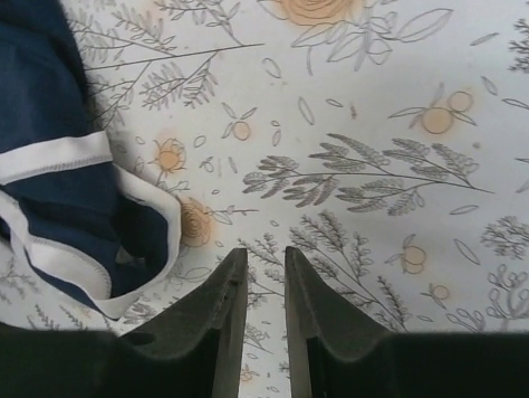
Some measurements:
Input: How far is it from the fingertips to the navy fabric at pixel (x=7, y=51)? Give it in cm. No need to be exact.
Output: about 18cm
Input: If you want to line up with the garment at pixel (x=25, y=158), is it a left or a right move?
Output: left
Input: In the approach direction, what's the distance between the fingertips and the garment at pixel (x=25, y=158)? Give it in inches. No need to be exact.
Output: about 3in
